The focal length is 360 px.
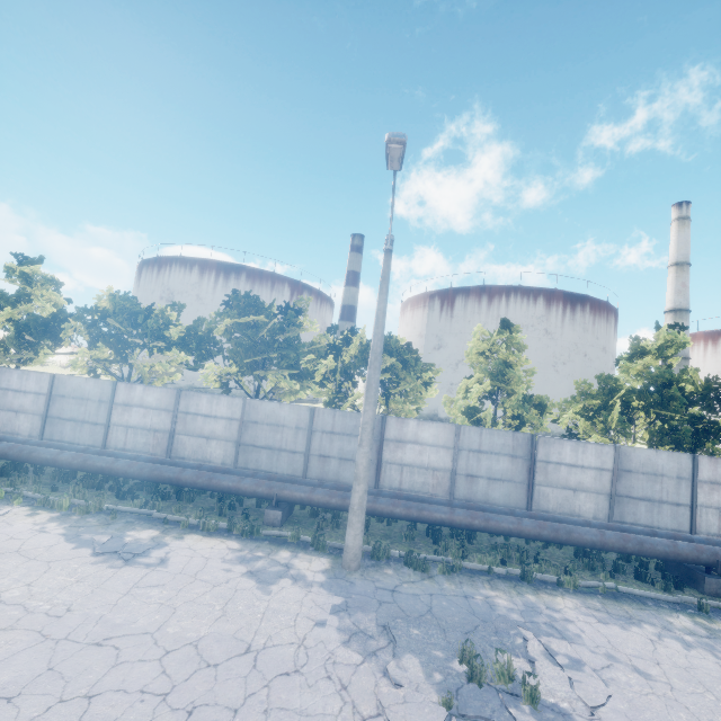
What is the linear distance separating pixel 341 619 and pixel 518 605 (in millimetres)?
4353

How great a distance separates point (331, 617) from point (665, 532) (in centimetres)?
1120

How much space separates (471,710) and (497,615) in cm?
299

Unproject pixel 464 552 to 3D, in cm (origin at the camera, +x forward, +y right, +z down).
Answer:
(1068, 309, 569)

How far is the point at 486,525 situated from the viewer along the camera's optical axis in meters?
10.9

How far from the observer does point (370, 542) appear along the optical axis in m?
11.0

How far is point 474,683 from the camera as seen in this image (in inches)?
234

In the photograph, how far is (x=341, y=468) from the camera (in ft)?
47.0

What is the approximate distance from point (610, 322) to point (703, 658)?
3480 inches

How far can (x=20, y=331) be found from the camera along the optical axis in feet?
69.7

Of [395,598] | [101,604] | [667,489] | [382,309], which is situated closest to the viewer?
[101,604]

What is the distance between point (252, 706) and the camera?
16.5 feet

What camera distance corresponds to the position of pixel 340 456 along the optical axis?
14344 millimetres

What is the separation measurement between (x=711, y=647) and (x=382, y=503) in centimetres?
791

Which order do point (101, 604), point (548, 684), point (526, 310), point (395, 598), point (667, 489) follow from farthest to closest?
1. point (526, 310)
2. point (667, 489)
3. point (395, 598)
4. point (101, 604)
5. point (548, 684)

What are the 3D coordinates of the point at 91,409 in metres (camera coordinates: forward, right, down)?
(15.45, -11.51, 2.10)

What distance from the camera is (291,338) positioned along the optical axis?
1631 centimetres

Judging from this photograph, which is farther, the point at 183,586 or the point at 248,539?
the point at 248,539

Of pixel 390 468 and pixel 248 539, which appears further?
pixel 390 468

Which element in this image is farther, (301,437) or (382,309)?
(301,437)

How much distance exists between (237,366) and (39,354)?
1505 centimetres

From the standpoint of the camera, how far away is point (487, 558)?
10297 mm

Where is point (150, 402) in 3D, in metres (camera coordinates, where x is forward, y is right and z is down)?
(15.27, -8.90, 1.79)
